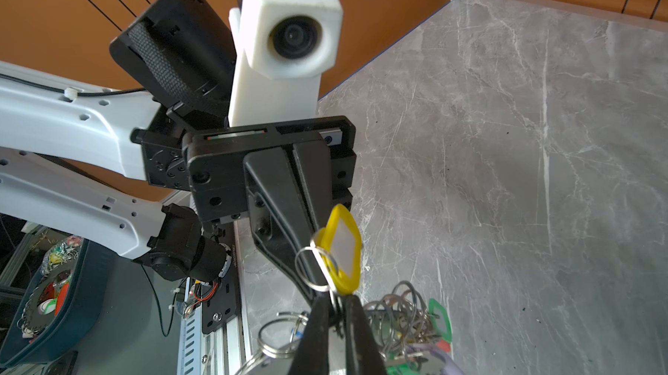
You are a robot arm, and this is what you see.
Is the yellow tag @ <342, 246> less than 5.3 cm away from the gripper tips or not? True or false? True.
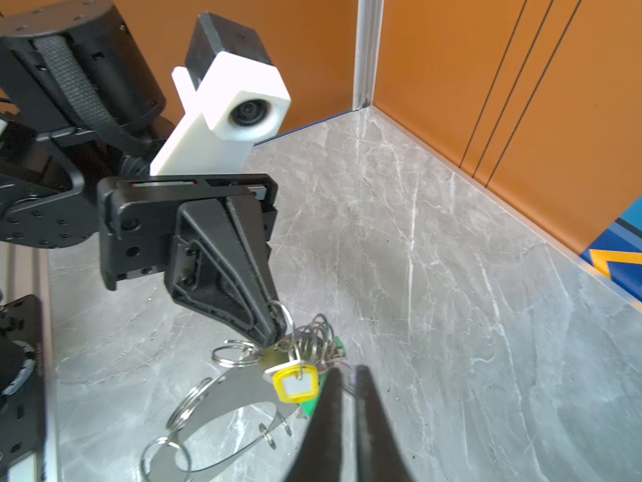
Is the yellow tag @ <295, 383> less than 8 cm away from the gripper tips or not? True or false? True.
